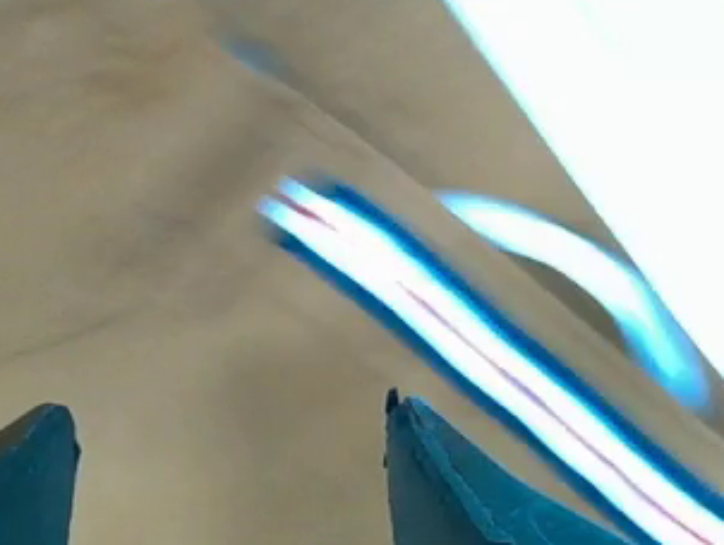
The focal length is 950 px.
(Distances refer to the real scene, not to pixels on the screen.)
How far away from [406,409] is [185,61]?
0.344ft

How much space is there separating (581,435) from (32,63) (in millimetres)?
151

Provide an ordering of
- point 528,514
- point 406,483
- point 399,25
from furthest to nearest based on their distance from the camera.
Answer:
point 399,25 > point 406,483 > point 528,514

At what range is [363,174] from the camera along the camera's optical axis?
21.1 cm

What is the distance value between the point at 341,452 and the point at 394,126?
0.255 ft

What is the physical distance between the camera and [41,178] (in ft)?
0.70

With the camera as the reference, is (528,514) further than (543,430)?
No

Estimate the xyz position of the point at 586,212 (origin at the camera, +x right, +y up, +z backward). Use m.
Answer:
(0.048, 0.013, -0.213)

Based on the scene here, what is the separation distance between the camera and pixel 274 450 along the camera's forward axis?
8.93 inches

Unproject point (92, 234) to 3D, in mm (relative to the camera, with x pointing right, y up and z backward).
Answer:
(-63, 9, -216)

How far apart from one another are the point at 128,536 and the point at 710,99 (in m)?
0.17

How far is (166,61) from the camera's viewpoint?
0.677 feet

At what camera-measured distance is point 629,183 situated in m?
0.21

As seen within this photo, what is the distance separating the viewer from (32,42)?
0.21 metres

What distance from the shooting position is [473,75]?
8.11 inches

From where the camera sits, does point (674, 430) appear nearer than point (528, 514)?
No

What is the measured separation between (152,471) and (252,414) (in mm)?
30

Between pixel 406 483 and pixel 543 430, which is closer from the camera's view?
pixel 406 483

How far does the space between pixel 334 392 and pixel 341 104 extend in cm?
6.6

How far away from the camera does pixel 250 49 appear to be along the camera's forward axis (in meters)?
0.20

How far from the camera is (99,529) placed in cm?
23.3

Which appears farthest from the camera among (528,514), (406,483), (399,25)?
(399,25)

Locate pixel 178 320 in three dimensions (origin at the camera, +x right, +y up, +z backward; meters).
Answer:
(-0.043, -0.011, -0.220)
